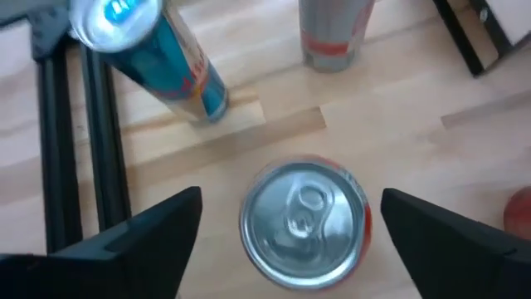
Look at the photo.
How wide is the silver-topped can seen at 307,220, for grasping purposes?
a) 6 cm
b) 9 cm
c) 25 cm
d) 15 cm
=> a
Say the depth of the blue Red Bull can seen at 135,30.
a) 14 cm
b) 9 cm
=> a
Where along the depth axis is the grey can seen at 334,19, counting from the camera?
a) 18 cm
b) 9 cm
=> a
